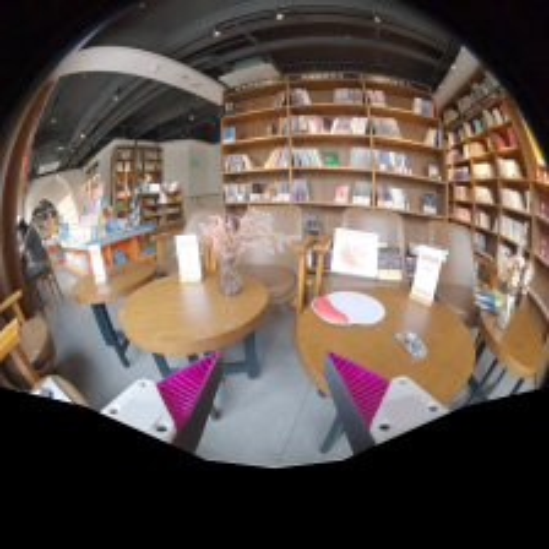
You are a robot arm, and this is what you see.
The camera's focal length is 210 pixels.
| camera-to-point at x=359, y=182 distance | 2.00 m |
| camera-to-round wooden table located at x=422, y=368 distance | 0.39 m |
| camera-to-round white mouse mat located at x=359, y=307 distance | 0.70 m |
